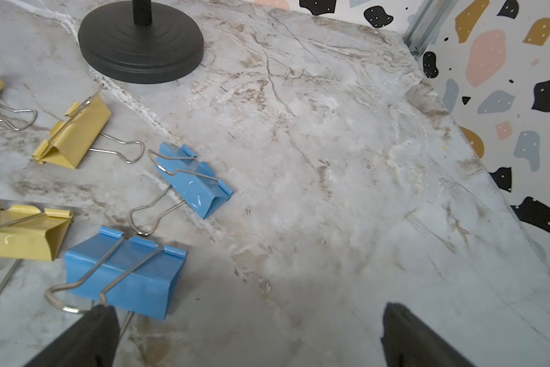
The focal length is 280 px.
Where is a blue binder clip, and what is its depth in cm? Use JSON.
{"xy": [108, 258], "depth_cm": 13.4}
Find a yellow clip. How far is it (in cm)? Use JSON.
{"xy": [31, 239], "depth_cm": 13.7}
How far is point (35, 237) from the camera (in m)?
0.137
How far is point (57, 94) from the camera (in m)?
0.218
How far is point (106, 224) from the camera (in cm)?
16.6
